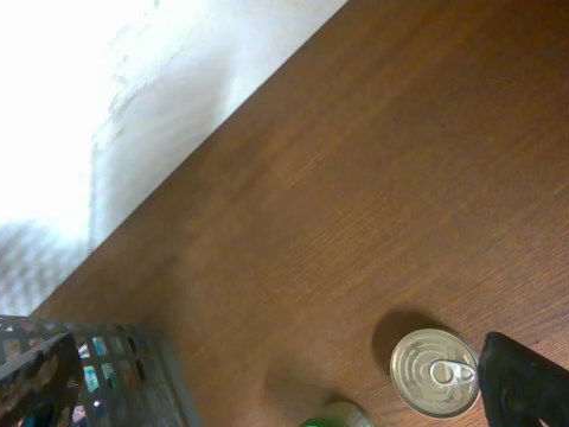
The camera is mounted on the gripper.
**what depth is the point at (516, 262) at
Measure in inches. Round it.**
14 inches

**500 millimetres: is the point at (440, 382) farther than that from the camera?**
No

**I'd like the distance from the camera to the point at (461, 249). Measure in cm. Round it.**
37 centimetres

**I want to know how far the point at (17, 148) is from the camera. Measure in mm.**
404 millimetres

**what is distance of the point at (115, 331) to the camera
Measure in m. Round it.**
0.45 metres

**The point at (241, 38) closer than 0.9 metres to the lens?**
Yes

